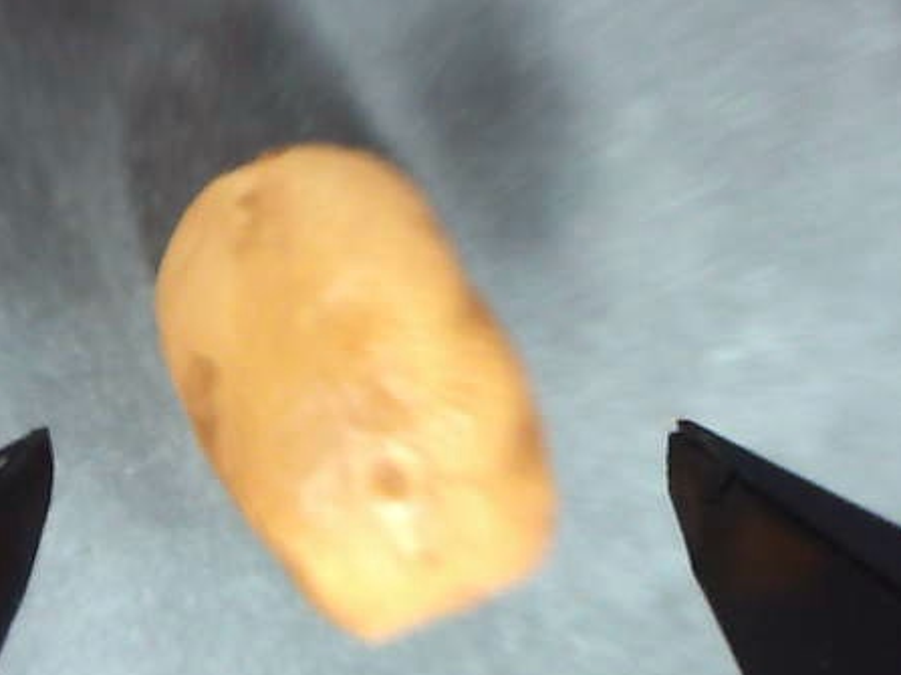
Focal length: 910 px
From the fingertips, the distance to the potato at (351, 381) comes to 0.013 m.
